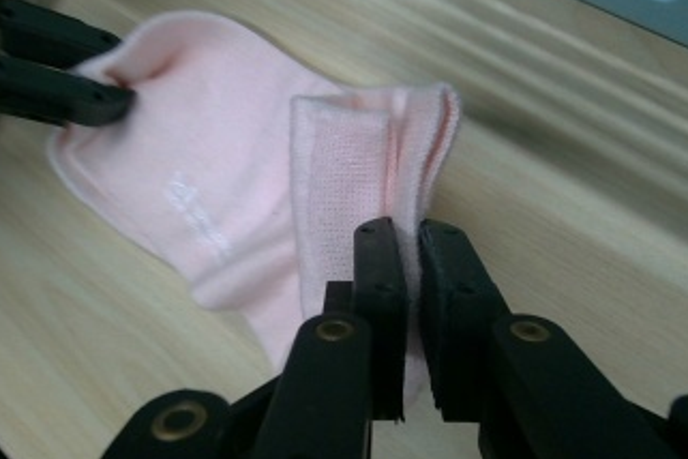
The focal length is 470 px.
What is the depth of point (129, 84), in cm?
17.3
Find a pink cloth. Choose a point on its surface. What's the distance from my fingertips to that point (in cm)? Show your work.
Where the fingertips would meet: pixel (402, 255), depth ~ 11.2 cm
Pink cloth: pixel (258, 157), depth ~ 15.8 cm
Ahead = object depth - fingertip depth = 15.8 - 11.2 = 4.6 cm
Right of the fingertips ~ -4.5 cm
Down from the fingertips ~ -3.1 cm
Total distance = sqrt(ahead**2 + right**2 + down**2) = sqrt(4.6**2 + (-4.5)**2 + (-3.1)**2) = 7.1 cm
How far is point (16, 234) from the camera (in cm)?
19.5
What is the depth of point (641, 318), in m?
0.125
